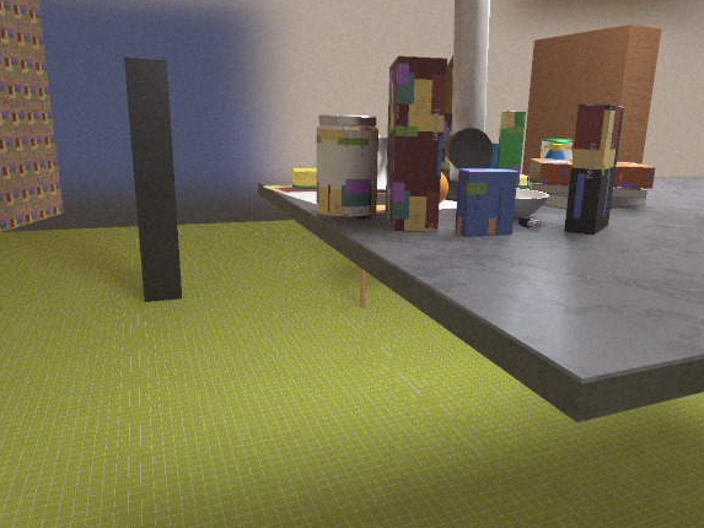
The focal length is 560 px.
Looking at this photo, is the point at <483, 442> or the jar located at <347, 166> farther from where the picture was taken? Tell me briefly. Looks like the point at <483, 442>.
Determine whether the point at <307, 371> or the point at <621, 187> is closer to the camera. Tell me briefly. The closer one is the point at <621, 187>.
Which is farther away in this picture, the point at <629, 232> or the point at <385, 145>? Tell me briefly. The point at <385, 145>, I'd say.
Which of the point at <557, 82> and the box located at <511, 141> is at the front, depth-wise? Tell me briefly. The box located at <511, 141> is closer.
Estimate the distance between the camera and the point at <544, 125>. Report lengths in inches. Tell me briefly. Approximately 100.9 inches.
